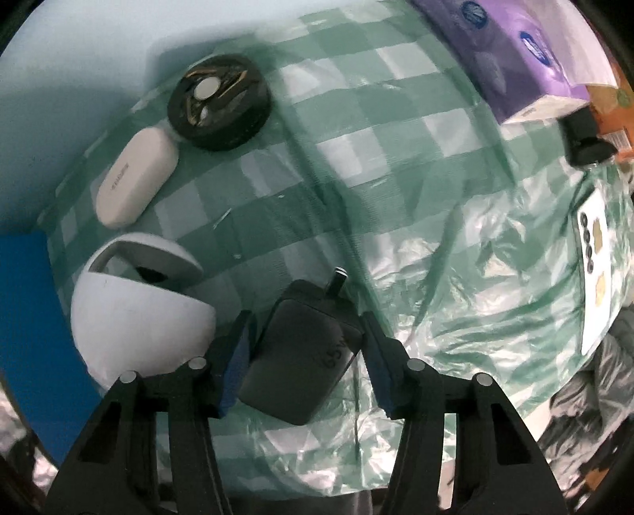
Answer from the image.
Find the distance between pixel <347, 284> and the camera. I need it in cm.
Looks like 13.2 cm.
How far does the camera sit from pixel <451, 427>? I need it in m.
Its depth is about 0.129 m.
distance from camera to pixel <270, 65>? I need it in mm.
It's 121 mm away.
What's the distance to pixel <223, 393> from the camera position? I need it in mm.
Depth: 66 mm.
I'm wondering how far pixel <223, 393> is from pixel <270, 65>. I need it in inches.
My estimate is 7.0 in.
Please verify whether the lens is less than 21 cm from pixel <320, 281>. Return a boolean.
true
